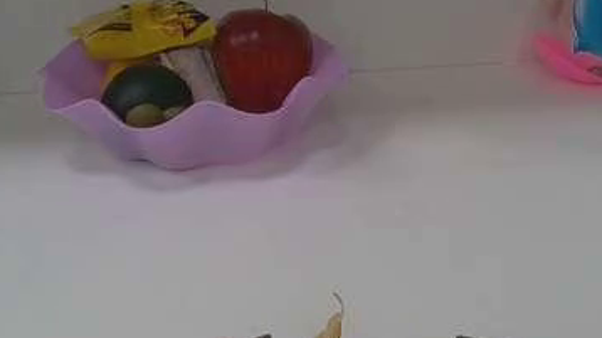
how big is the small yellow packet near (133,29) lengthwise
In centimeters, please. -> 8.7
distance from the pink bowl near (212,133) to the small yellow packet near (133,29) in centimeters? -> 11.6
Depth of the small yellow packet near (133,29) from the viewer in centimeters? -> 46.6
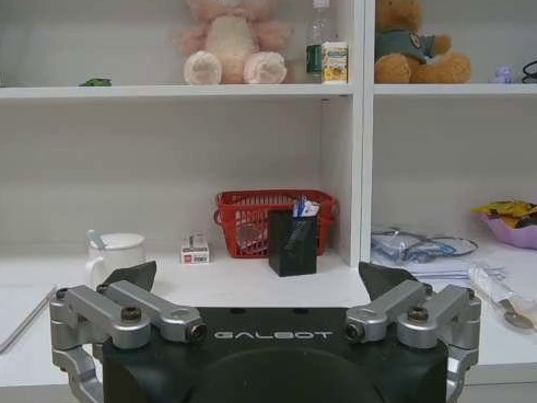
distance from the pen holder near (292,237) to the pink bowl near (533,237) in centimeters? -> 53.4
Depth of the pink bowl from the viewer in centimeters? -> 88.9
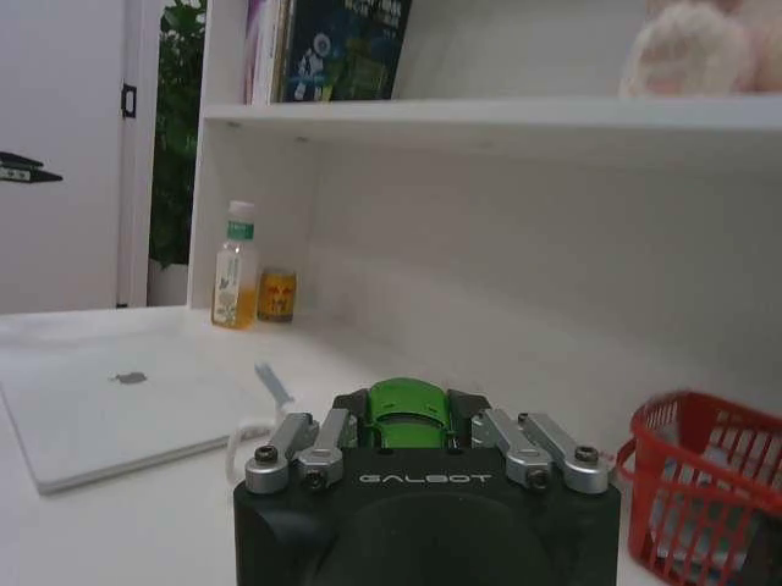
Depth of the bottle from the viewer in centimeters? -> 76.9
